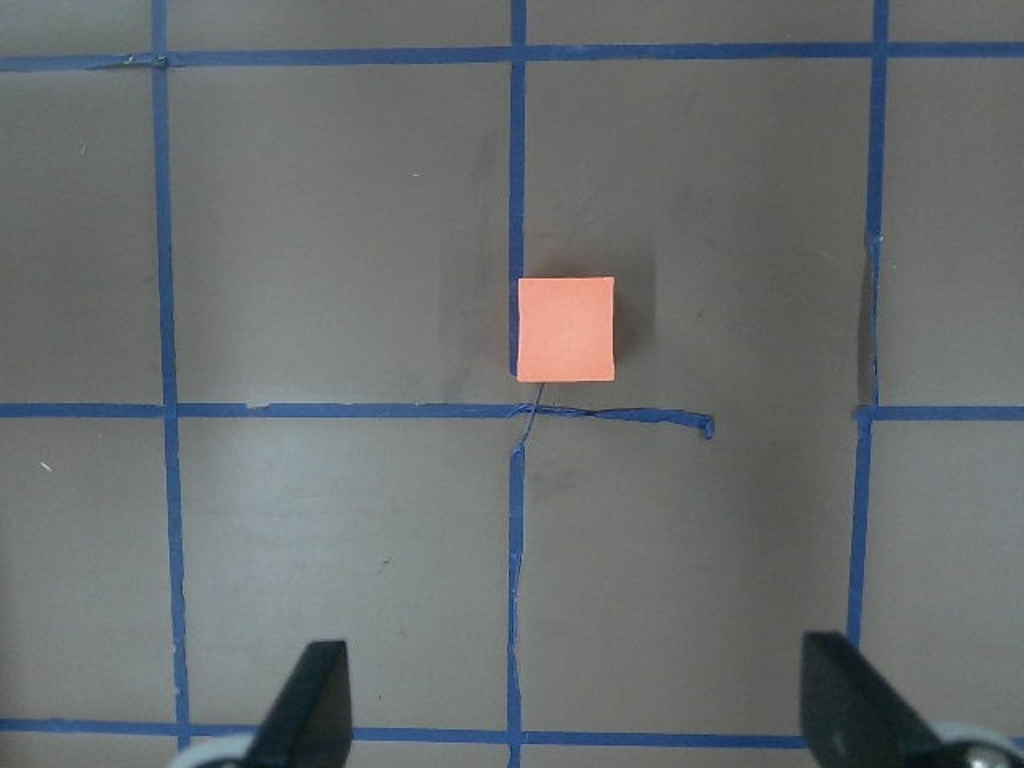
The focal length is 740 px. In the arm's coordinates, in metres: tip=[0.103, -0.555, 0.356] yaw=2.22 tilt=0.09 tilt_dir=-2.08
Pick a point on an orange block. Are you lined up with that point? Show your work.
Orange block: at (567, 312)
Where the gripper would land: (553, 450)
Error right in the image ≈ 0.010 m
Error up in the image ≈ 0.092 m
Image right, in the arm's axes = (cos(yaw), sin(yaw)) = (cos(2.22), sin(2.22)) = (-0.605, 0.797)
Image up, in the arm's axes = (-sin(yaw), cos(yaw)) = (-0.797, -0.605)
Move = error right × image right + error up × image up = 0.010 × (-0.605, 0.797) + 0.092 × (-0.797, -0.605) = (-0.079, -0.048) m
New position = tip + move = (0.103, -0.555) + (-0.079, -0.048) = (0.024, -0.603) m
Length of the move = √((-0.079)² + (-0.048)²) = 0.092 m
Lined up (within 0.02 m)? 0.092 ≥ 0.02, so no
